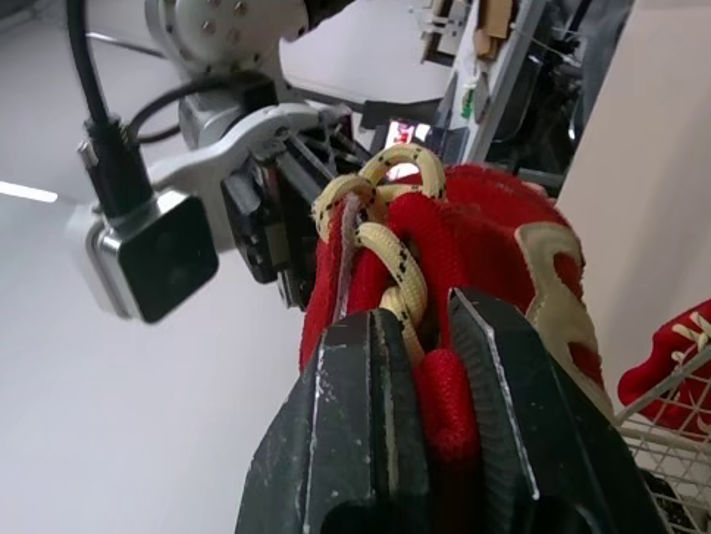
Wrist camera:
how about the spot at pixel <285, 150>, is it farther than 0.4 m from the camera
(yes/no) No.
From the camera's point of view, is the spot at pixel <147, 293> more than 0.3 m away? (yes/no) No.
How far away does the spot at pixel <520, 369> sit from the point where this was shot in m? Tell me briefly. Close to 0.066 m.
Depth to the spot at pixel <698, 377>, please. Use m. Tell me briefly. I'd say 0.306 m.
Which is the closer of the two, the spot at pixel <190, 25> or the spot at pixel <479, 342>? Tell me briefly. The spot at pixel <479, 342> is nearer.
